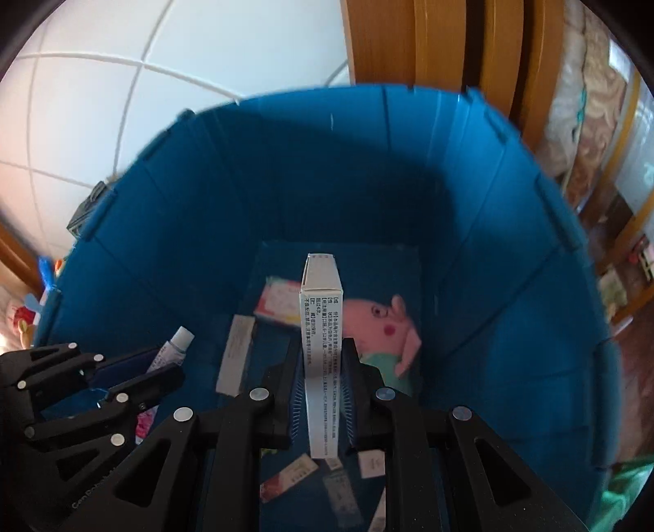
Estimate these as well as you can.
From where this photo was taken, how far away is the surface at x=370, y=95 (cm)? Round it.
Its depth is about 19 centimetres.

Distance of the surface at x=290, y=175 from the lens (cm)? Round it.
30 centimetres from the camera.

How much distance lies between the surface at x=258, y=283 and the surface at x=290, y=175, point to point (cm)? Round it.
Around 18 centimetres.

Camera distance of the surface at x=270, y=139 (cm)? Round it.
It's about 25 centimetres away.

